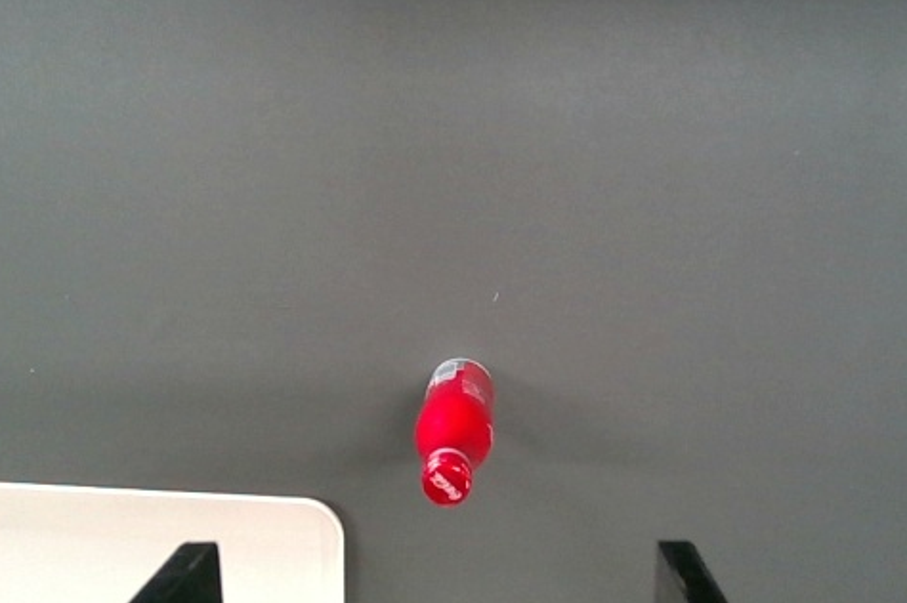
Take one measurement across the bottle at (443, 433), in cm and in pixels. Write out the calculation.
Physical size ≈ 5.1 cm
Opposite edges: (415, 433), (493, 433)
Size in pixels = 493 − 415 = 78 px
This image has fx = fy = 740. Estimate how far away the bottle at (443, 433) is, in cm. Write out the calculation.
Distance = focal length × physical size / size in pixels = 740 × 5.1 / 78 = 48.4 cm
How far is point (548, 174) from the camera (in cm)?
56.9
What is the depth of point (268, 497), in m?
0.617
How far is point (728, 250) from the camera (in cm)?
57.6
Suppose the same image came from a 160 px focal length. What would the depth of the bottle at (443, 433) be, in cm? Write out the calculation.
Distance = focal length × physical size / size in pixels = 160 × 5.1 / 78 = 10.5 cm
